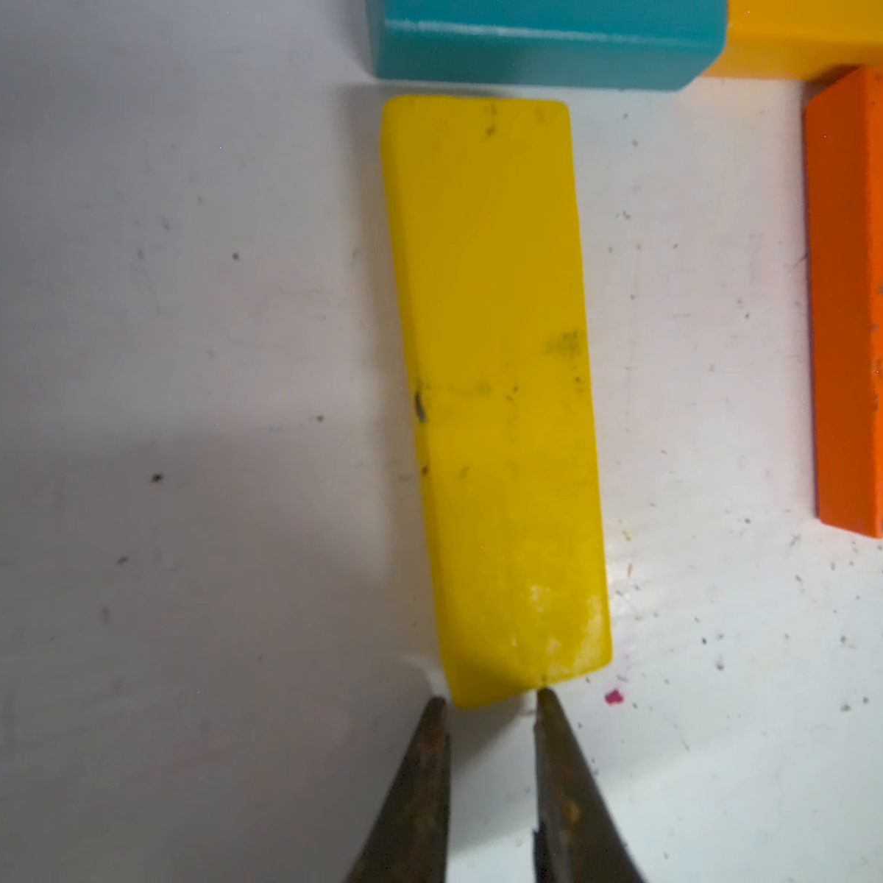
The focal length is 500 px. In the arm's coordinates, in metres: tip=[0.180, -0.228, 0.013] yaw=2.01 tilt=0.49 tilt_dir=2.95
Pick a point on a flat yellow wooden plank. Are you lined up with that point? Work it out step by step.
Flat yellow wooden plank: at (496, 399)
Going straight down, the gripper lands at: (481, 700)
Offset right in the image ≈ -0.002 m
Offset up in the image ≈ 0.057 m
Image right, in the arm's axes = (cos(yaw), sin(yaw)) = (cos(2.01), sin(2.01)) = (-0.425, 0.905)
Image up, in the arm's axes = (-sin(yaw), cos(yaw)) = (-0.905, -0.425)
Move = offset right * image right + offset up * image up = -0.002 * (-0.425, 0.905) + 0.057 * (-0.905, -0.425) = (-0.051, -0.026) m
Target = tip + move = (0.180, -0.228) + (-0.051, -0.026) = (0.129, -0.254) m
Distance to move = sqrt((-0.051)^2 + (-0.026)^2) = 0.057 m
Lined up (within 0.02 m)? 0.057 >= 0.02, so no
